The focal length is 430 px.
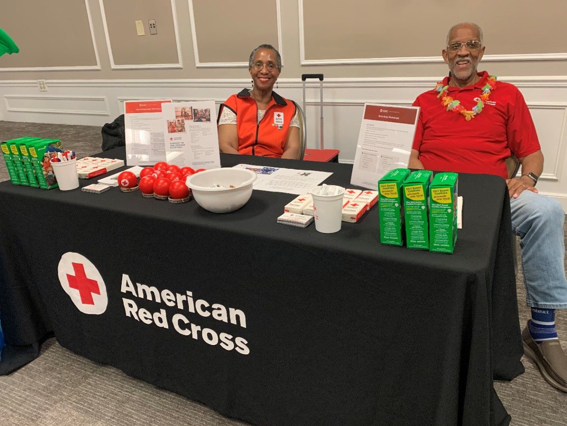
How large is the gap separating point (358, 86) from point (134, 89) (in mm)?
2421

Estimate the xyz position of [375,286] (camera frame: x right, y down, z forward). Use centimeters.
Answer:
(21, 17, 97)

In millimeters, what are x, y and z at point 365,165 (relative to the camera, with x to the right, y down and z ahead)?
(252, -144, 1320)

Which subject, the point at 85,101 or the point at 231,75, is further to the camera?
the point at 85,101

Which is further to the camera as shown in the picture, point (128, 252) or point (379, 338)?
point (128, 252)

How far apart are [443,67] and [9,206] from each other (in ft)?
8.88

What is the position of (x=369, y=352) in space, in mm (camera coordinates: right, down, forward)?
(209, 338, 1045)

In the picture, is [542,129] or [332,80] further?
[332,80]

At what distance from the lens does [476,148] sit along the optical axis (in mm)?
1949

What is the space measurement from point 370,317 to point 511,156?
1396 mm

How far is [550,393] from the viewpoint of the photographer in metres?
1.48

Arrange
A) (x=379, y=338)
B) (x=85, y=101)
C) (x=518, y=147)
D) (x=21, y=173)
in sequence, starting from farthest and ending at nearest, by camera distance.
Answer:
1. (x=85, y=101)
2. (x=518, y=147)
3. (x=21, y=173)
4. (x=379, y=338)

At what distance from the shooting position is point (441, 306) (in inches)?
36.2

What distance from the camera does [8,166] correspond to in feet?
5.01

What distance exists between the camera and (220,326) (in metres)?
1.27

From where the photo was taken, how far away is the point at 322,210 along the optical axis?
1038 millimetres

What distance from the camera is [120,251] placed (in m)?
1.35

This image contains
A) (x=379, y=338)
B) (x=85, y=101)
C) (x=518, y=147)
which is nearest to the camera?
(x=379, y=338)

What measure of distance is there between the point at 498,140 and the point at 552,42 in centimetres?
119

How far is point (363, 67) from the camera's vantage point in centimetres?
321

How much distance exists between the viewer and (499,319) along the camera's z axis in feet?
4.41

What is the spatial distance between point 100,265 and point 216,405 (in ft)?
1.97

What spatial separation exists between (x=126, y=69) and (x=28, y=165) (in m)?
3.26
